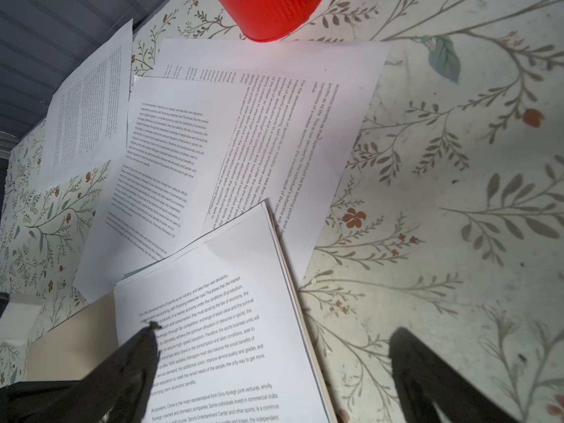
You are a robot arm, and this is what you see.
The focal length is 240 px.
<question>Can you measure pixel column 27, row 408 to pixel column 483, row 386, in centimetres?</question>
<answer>Around 30.2 centimetres, point to point.</answer>
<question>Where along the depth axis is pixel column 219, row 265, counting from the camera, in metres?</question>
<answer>0.217 metres or so.</answer>
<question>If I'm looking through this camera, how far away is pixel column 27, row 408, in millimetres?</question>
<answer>Pixel column 27, row 408 sits about 173 millimetres away.</answer>
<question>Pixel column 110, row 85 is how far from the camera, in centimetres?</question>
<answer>The camera is 36.3 centimetres from pixel column 110, row 85.</answer>
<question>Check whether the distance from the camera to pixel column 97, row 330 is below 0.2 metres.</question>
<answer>no</answer>
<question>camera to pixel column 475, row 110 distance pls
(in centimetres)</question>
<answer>It's 14.4 centimetres away.</answer>
